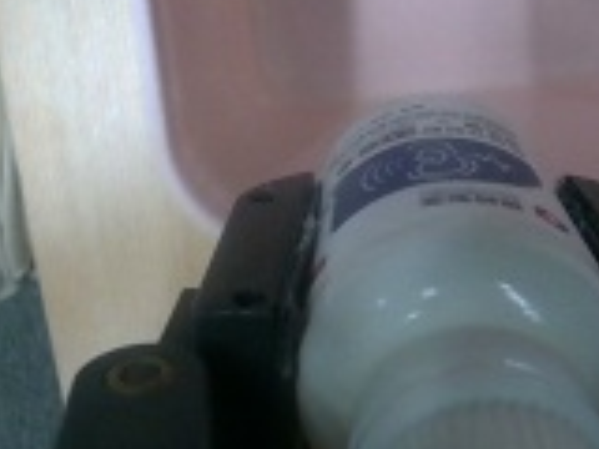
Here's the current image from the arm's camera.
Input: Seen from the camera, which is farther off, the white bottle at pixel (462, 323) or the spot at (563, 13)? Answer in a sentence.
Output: Seen from the camera, of the white bottle at pixel (462, 323) and the spot at (563, 13) the further one is the spot at (563, 13).
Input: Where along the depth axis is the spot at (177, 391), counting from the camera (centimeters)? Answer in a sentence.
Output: The range from the camera to the spot at (177, 391) is 7.0 cm.
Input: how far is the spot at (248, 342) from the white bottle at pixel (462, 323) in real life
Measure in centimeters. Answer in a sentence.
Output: Going straight from the white bottle at pixel (462, 323) to the spot at (248, 342) covers 2.0 cm.
